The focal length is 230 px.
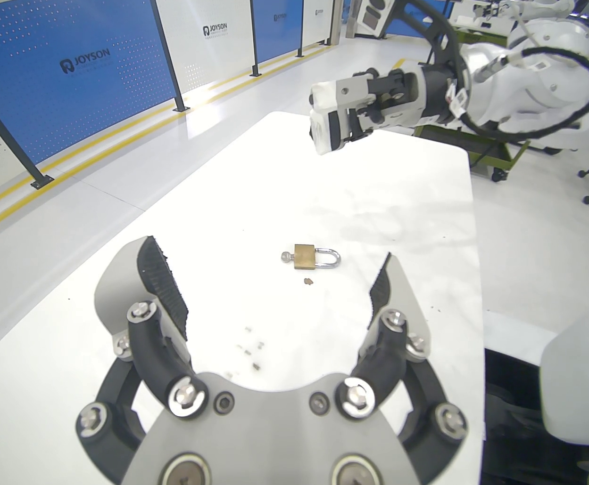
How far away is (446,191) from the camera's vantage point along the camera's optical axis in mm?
497

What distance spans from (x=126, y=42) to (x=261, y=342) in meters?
2.507

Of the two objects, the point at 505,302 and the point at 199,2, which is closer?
the point at 505,302

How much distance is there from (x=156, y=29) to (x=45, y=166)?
1474mm

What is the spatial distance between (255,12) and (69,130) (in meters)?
2.620

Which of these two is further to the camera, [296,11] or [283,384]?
[296,11]

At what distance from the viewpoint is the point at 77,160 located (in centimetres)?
159.8

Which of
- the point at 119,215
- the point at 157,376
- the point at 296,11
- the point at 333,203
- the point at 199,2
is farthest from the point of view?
the point at 296,11

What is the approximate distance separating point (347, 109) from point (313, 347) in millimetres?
270

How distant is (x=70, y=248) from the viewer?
109.7 centimetres

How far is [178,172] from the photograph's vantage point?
1.576m

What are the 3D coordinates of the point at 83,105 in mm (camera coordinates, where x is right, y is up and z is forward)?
(-1587, 1046, 1490)

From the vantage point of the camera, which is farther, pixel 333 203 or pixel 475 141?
pixel 475 141

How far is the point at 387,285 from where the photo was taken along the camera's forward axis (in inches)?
4.32

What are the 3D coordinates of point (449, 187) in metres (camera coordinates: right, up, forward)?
(0.343, 0.122, 0.510)

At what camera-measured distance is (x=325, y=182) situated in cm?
50.4

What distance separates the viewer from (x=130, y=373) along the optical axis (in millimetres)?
72

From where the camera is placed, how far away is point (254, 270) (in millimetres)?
347

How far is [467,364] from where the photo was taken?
0.275 meters

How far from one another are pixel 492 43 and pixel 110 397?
6.331 ft

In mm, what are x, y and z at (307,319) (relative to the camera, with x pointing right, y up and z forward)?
(17, -102, 301)

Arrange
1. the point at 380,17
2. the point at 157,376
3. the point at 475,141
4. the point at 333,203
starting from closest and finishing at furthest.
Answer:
the point at 157,376
the point at 380,17
the point at 333,203
the point at 475,141

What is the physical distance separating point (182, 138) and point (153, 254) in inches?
86.95
